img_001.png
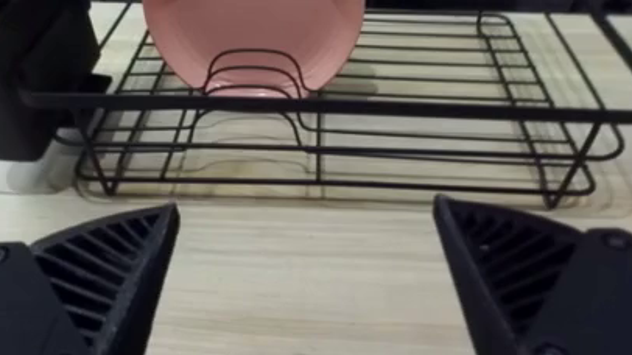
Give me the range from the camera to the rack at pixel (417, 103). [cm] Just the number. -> 33.0
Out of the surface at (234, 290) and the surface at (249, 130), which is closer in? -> surface at (234, 290)
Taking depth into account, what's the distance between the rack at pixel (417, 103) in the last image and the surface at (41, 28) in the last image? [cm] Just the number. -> 26.5
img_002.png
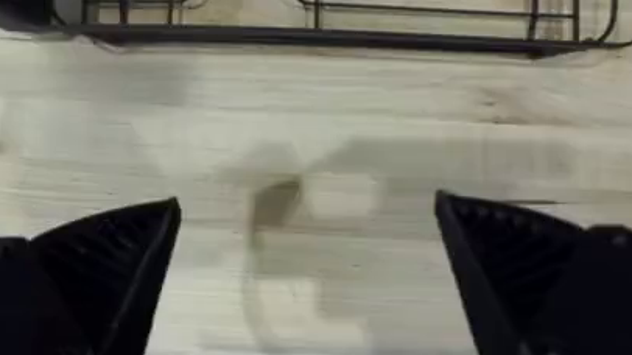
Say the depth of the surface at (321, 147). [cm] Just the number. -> 43.6
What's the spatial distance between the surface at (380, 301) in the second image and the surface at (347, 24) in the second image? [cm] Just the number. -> 21.4
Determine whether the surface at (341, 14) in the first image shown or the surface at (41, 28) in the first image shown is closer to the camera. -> surface at (41, 28) in the first image shown
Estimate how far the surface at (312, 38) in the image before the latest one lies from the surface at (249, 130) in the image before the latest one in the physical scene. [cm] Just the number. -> 9.2
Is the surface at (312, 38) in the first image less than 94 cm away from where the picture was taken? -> yes
